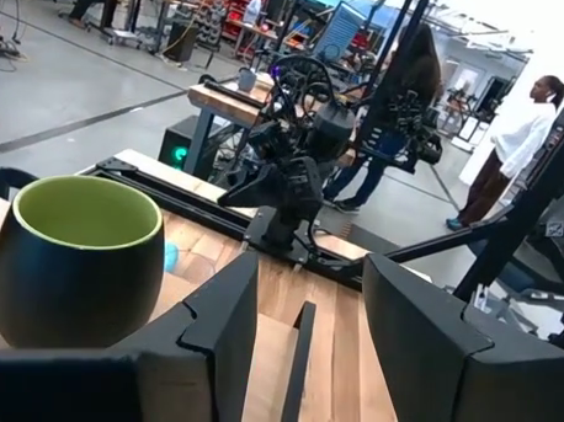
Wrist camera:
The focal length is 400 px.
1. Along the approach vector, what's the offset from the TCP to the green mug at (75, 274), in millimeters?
94 millimeters
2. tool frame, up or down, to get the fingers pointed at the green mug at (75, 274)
down
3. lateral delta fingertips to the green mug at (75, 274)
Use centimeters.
12.3 centimeters to the left
